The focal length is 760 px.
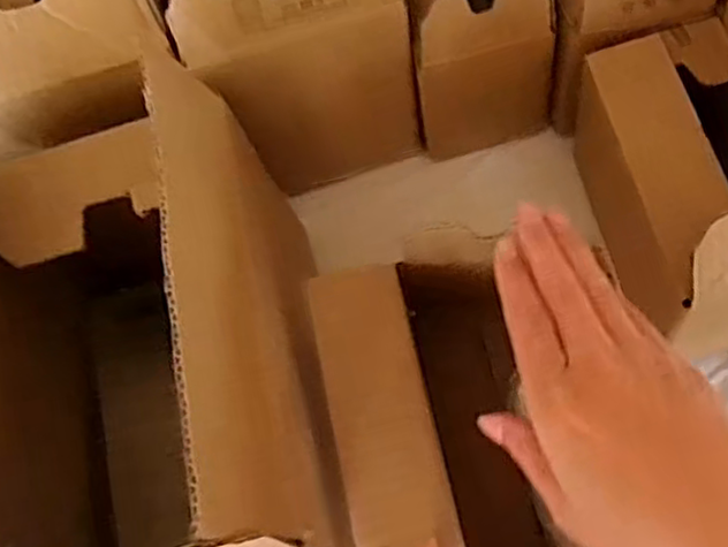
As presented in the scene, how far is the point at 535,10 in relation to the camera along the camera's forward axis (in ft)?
1.44

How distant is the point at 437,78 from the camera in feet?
1.59

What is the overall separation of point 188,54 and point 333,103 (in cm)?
11.4

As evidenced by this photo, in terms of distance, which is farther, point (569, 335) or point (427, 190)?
point (427, 190)

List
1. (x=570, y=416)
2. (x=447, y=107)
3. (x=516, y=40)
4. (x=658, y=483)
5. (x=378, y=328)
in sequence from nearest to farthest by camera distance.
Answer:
(x=658, y=483) < (x=570, y=416) < (x=378, y=328) < (x=516, y=40) < (x=447, y=107)

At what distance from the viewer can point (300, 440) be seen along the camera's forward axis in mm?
362

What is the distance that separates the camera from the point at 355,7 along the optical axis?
418 mm

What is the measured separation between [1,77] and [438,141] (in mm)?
269

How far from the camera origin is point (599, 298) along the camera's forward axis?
311mm

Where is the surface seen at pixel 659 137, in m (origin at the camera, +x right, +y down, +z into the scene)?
(0.169, -0.078, 0.410)

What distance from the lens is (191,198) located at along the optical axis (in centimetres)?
33.4

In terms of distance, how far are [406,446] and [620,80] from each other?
0.25m

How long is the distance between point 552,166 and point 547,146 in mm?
20

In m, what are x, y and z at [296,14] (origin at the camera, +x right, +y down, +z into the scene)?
(-0.036, -0.142, 0.414)

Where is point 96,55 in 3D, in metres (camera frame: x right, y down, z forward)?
(-0.148, -0.124, 0.448)

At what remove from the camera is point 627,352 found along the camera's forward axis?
292mm

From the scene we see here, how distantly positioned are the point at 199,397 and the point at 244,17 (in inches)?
8.47

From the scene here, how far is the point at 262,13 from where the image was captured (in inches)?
16.09

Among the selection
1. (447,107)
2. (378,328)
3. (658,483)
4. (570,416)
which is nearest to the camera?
(658,483)

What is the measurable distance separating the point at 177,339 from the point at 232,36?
19.4 centimetres

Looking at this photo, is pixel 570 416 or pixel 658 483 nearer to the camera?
pixel 658 483

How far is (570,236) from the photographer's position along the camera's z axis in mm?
330
